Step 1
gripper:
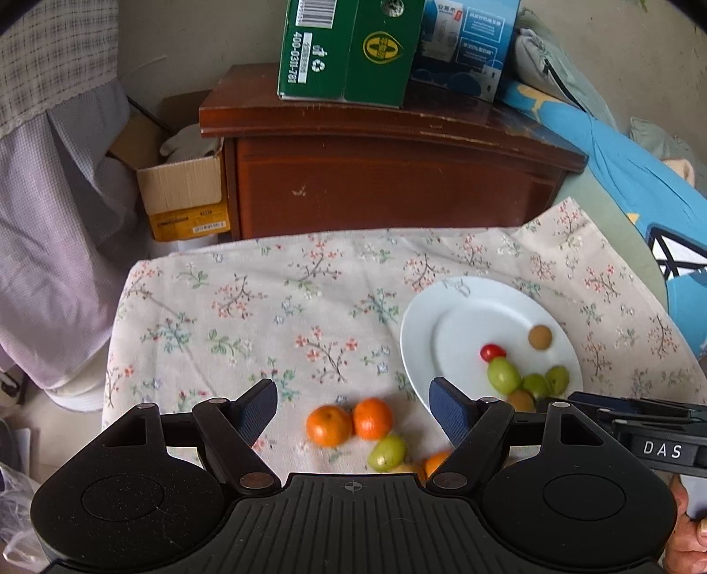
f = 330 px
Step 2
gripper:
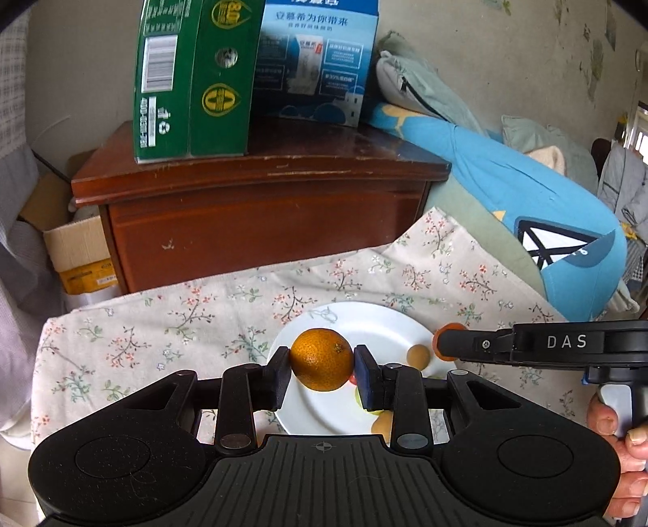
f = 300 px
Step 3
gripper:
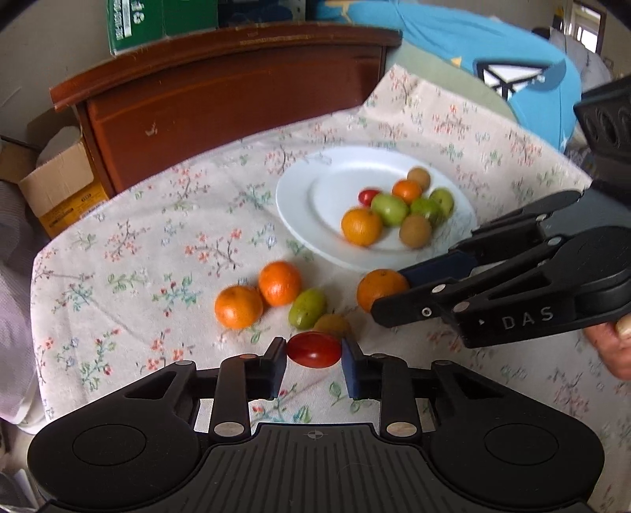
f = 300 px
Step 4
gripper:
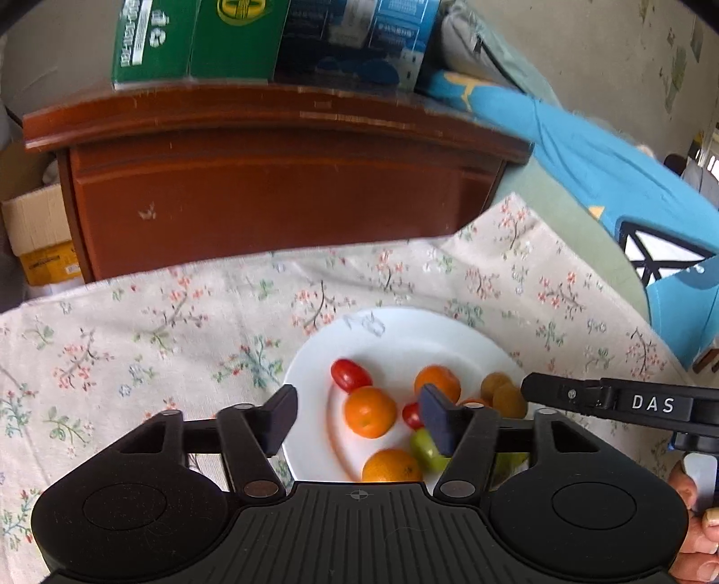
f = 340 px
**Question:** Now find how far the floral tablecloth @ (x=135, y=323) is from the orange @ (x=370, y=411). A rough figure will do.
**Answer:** I get 191 millimetres.

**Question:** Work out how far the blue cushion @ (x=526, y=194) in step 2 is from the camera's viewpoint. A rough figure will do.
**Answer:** Depth: 311 millimetres.

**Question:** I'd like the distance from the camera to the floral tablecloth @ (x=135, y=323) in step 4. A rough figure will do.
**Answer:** 221 millimetres from the camera.

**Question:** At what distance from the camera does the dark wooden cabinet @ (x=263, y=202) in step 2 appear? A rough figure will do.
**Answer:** The depth is 331 millimetres.

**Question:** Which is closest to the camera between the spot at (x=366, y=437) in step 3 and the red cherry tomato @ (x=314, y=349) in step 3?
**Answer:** The spot at (x=366, y=437) in step 3, it seems.

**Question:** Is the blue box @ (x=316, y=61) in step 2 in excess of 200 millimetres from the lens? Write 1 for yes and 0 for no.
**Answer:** 1

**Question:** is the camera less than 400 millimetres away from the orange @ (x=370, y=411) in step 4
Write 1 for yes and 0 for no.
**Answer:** 1

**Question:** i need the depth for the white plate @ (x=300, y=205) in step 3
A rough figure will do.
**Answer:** The camera is 270 millimetres from the white plate @ (x=300, y=205) in step 3.

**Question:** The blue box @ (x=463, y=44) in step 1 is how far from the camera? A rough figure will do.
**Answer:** That's 394 millimetres.

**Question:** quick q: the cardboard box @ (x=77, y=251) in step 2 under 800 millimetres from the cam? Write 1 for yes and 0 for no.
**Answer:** 1

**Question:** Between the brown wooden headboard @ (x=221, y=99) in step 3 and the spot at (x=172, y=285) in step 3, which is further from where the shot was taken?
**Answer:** The brown wooden headboard @ (x=221, y=99) in step 3 sits farther back.

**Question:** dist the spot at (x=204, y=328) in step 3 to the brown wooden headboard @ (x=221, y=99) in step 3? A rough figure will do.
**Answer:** Roughly 263 millimetres in a straight line.

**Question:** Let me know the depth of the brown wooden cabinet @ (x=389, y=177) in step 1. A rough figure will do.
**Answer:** It's roughly 338 millimetres from the lens.

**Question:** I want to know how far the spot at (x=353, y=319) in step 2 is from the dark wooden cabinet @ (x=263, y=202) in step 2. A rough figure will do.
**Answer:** Just about 170 millimetres.

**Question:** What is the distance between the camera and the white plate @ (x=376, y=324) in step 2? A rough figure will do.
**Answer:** Approximately 351 millimetres.

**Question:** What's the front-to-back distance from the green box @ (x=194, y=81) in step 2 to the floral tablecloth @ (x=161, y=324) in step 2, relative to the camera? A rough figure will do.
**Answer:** Around 98 millimetres deeper.

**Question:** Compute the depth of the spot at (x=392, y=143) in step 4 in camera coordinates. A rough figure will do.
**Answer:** 270 millimetres or so.

